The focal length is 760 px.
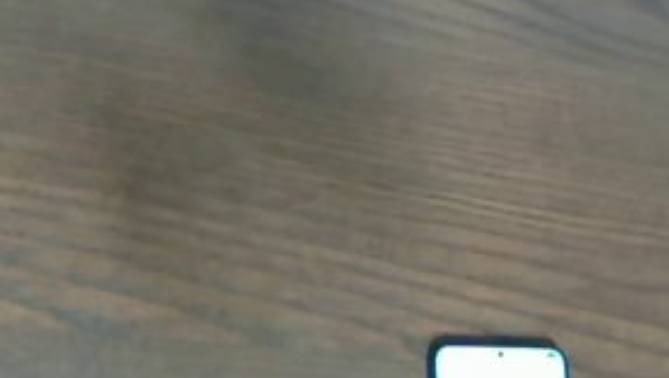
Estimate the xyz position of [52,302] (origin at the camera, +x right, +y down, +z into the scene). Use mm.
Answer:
(-134, 54, 350)

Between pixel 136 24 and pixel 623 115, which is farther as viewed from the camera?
pixel 623 115

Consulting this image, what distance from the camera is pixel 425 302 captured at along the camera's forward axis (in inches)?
15.82

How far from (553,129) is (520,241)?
76mm

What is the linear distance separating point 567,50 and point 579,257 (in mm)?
132

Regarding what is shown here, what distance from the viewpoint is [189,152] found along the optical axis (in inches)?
15.41

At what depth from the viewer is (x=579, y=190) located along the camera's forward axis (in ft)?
1.476

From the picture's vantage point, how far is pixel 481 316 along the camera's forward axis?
408 millimetres

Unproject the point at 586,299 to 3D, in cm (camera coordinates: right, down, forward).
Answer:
(13.9, 6.2, 42.9)

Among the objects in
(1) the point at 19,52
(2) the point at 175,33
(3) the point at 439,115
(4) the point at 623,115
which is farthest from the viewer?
(4) the point at 623,115

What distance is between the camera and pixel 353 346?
38.4 centimetres

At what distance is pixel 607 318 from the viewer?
429 millimetres

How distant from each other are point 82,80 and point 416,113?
0.184 meters

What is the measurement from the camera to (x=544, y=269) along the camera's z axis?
42.7 cm

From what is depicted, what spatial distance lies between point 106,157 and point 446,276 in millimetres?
189

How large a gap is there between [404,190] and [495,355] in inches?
3.91

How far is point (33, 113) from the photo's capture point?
375mm

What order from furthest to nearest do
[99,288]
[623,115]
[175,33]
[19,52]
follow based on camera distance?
1. [623,115]
2. [175,33]
3. [19,52]
4. [99,288]

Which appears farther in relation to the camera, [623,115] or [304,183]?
[623,115]

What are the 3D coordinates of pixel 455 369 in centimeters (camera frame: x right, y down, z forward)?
(6.1, 9.2, 38.8)

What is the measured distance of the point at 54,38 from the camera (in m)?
0.390

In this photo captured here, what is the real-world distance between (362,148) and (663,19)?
23.5 cm
